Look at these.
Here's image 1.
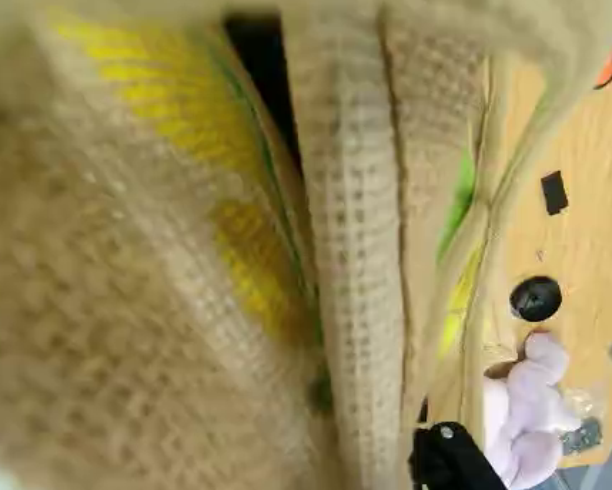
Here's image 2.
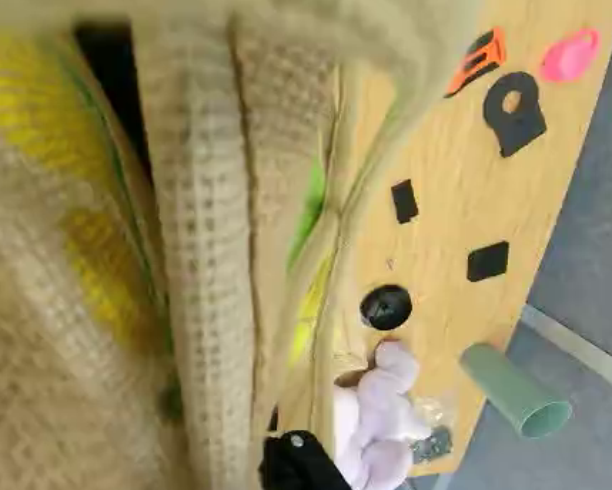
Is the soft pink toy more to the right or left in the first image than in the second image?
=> right
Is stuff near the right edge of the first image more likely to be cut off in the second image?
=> no
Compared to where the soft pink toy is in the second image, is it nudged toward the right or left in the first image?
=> right
